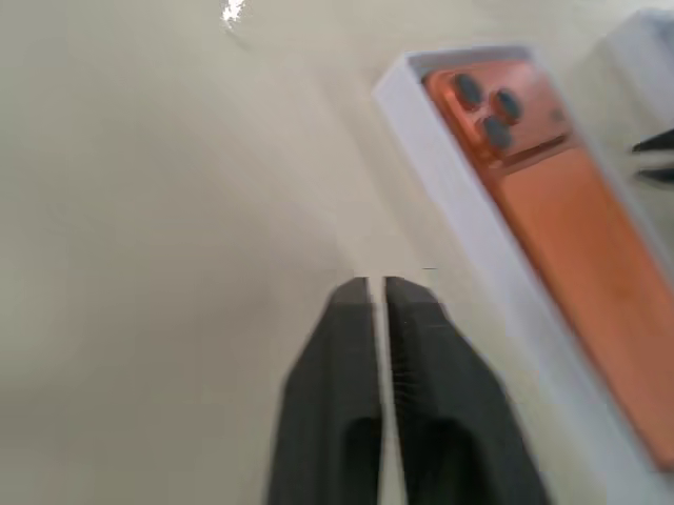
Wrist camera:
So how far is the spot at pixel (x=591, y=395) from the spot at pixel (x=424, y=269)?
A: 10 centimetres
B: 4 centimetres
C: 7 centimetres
C

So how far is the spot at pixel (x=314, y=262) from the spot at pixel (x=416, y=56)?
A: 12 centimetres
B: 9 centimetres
B

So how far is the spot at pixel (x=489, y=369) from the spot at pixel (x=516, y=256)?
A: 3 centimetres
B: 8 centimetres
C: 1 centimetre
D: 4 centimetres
B

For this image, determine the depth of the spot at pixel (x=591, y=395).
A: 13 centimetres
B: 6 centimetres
A

